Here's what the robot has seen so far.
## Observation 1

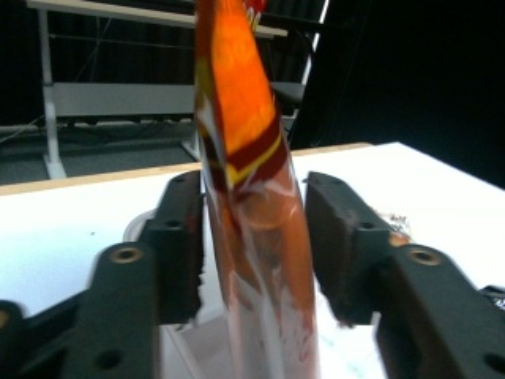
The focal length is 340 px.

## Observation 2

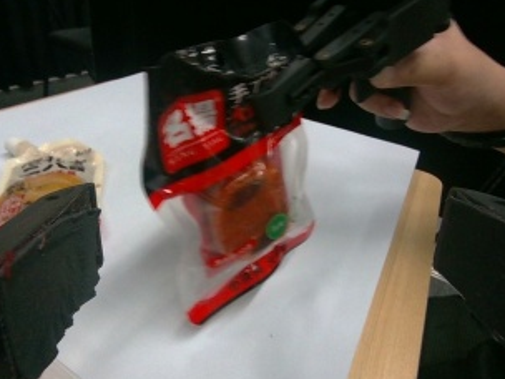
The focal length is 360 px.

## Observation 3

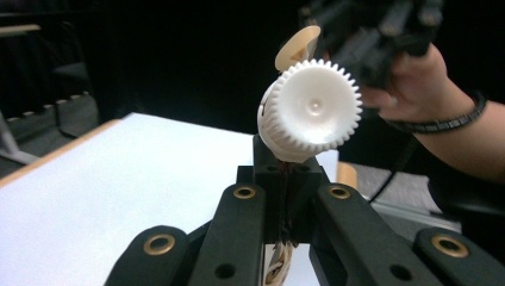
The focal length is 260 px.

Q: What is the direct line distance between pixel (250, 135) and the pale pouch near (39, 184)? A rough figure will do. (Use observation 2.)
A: 22 centimetres
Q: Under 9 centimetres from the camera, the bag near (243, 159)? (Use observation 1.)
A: Yep
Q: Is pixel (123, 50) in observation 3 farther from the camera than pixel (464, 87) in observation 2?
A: Yep
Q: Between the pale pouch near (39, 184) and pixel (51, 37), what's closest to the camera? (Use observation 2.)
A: The pale pouch near (39, 184)
